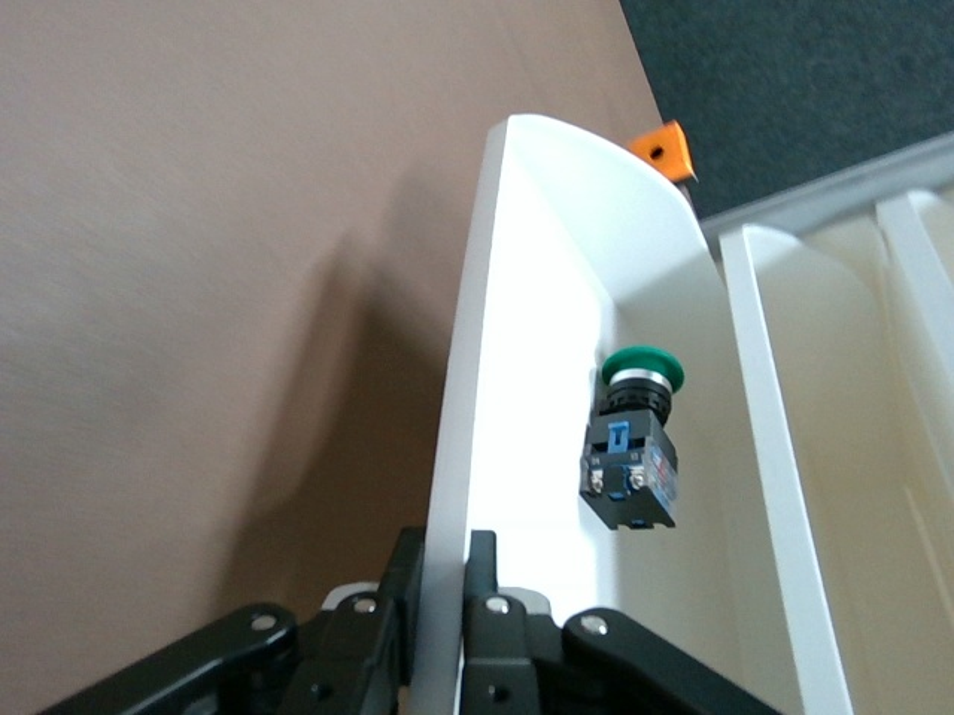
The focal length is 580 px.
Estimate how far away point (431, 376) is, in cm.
30.6
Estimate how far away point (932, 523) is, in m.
0.411
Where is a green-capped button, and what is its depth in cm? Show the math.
Location: (637, 356)
Edge pixels: (606, 362), (683, 372)
Size in the image = √((683 − 606)² + (372 − 362)²) = 78 px
Actual size ≈ 3.6 cm
Distance from the camera = focal length × actual size / size in the image = 580 × 3.6 / 78 = 26.8 cm
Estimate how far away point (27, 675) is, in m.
0.137
